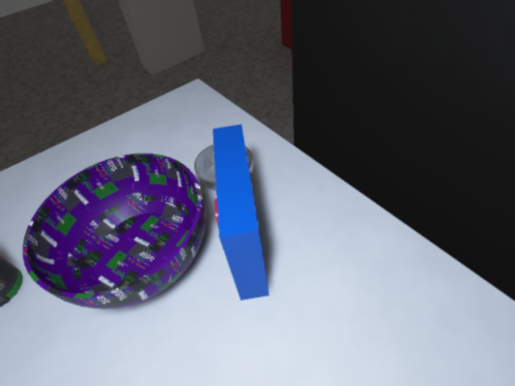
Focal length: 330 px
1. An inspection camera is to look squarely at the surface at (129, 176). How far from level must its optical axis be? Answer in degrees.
14 degrees.
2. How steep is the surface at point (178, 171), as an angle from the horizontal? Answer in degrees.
85 degrees.
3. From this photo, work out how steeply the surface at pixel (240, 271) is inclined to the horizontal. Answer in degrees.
90 degrees.
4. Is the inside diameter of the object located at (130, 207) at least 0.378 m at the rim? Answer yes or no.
No.
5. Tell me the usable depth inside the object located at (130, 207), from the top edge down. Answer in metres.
0.088 m.
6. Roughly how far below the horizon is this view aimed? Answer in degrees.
49 degrees.
